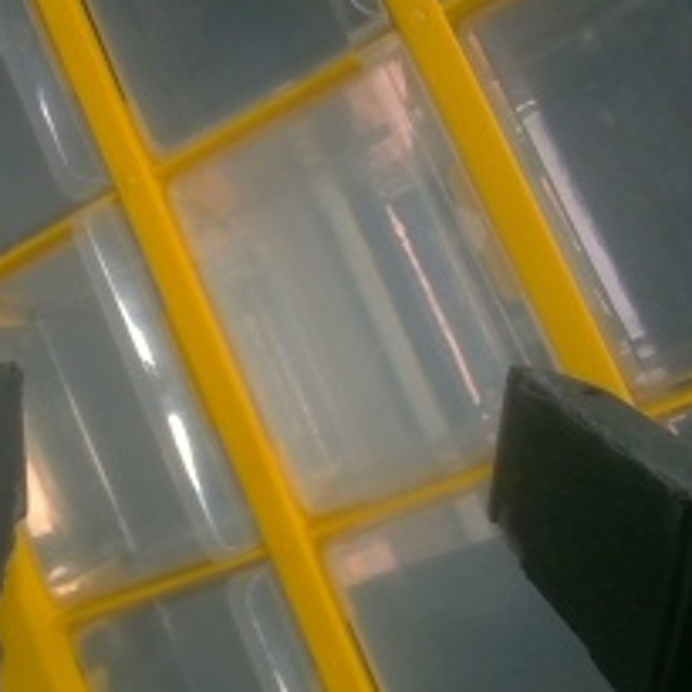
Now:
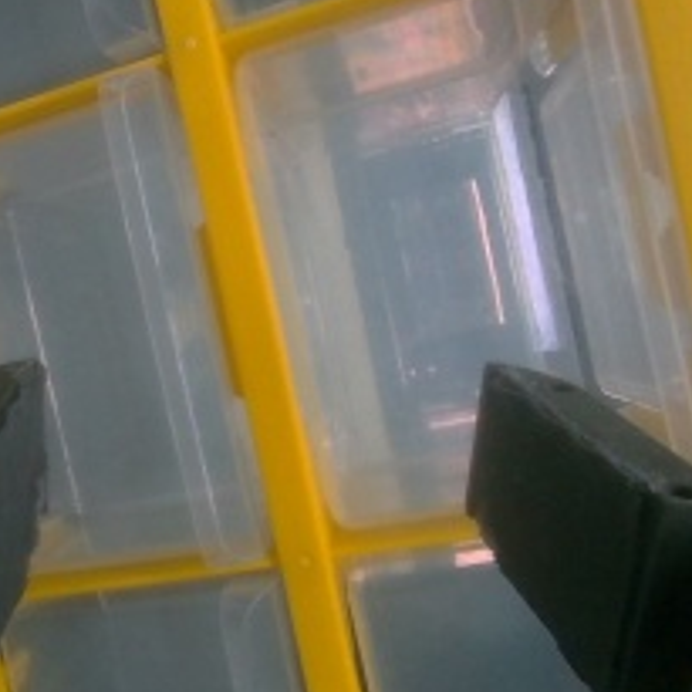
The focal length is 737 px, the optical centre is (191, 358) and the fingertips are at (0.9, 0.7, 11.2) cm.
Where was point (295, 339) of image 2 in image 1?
[250, 378]
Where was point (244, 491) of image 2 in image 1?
[232, 501]
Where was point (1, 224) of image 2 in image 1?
[35, 332]
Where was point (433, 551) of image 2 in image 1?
[388, 520]
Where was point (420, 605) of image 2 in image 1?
[387, 566]
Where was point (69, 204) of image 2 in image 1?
[81, 307]
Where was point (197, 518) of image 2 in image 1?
[198, 529]
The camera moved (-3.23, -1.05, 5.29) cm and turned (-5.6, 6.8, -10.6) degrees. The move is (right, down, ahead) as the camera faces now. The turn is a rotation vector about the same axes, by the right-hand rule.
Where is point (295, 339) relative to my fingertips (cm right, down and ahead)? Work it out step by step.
In image 1: (250, 378)
Lens distortion: small
Without the rotation = (250, 378) rotated by (5.6, -6.8, 10.6) degrees = (165, 309)
Disparity in x = 165 - 295 = -130 px
Pixels from centre = 165 - 191 = -26 px
Depth = (focal length * move right - pixels from centre * move ahead) / disparity = (737 * (-3.23) - (-26) * 5.29) / (-130) = (-2380.51 - (-137.54)) / (-130) = -2242.97 / (-130) = 17.3 cm
Right of the camera = (x - centre x) * depth / focal length = (295 - 191) * 17.3 / 737 = 2.4 cm
Down from the camera = (y - centre y) * depth / focal length = (339 - 358) * 17.3 / 737 = -0.4 cm
From the fingertips = (right, down, depth) - fingertips = (2.4, -0.4, 17.3) - (0.9, 0.7, 11.2) = (1.5, -1.1, 6.1) cm
Is that point where the fingertips would close? no
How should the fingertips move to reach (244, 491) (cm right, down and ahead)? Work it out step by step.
In image 1: (232, 501)
Lens distortion: small
Without the rotation = (232, 501) rotated by (5.6, -6.8, 10.6) degrees = (125, 425)
Disparity in x = 125 - 244 = -119 px
Pixels from centre = 125 - 191 = -66 px
Depth = (focal length * move right - pixels from centre * move ahead) / disparity = (737 * (-3.23) - (-66) * 5.29) / (-119) = (-2380.51 - (-349.14)) / (-119) = -2031.37 / (-119) = 17.1 cm
Right of the camera = (x - centre x) * depth / focal length = (244 - 191) * 17.1 / 737 = 1.2 cm
Down from the camera = (y - centre y) * depth / focal length = (491 - 358) * 17.1 / 737 = 3.1 cm
From the fingertips = (right, down, depth) - fingertips = (1.2, 3.1, 17.1) - (0.9, 0.7, 11.2) = (0.3, 2.4, 5.9) cm
Is that point where the fingertips would close? no
